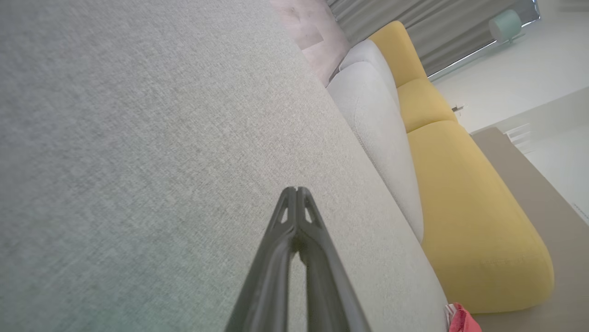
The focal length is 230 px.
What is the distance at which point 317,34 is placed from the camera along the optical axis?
6.581 feet

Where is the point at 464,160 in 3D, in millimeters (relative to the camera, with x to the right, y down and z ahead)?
(836, -76, 1084)

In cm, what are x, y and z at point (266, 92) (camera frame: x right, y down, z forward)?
(-2.8, -8.3, 22.5)

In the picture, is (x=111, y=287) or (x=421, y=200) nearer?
(x=111, y=287)

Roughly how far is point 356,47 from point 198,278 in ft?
8.402

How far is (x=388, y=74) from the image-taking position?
2.003 m

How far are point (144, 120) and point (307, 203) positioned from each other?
107 mm

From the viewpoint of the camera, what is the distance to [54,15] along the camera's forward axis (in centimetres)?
10.8

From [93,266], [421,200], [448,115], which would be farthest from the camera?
[448,115]

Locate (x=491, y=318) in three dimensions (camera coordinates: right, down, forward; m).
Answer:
(0.733, 0.531, 0.794)

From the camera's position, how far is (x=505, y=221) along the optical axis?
74.5cm

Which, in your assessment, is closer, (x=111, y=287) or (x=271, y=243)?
(x=271, y=243)

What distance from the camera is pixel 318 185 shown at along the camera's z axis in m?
0.239

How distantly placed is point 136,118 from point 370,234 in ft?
0.904

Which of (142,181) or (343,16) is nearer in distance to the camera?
(142,181)

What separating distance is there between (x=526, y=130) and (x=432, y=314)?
6.332ft

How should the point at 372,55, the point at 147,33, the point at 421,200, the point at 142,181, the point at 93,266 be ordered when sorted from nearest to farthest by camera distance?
the point at 93,266 → the point at 142,181 → the point at 147,33 → the point at 421,200 → the point at 372,55

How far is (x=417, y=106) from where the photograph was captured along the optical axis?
1.856 metres

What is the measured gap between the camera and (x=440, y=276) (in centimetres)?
76.7

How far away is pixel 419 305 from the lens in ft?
1.156

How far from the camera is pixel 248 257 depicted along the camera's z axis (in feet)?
0.494

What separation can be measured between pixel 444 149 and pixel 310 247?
1.442m

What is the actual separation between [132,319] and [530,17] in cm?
433.5
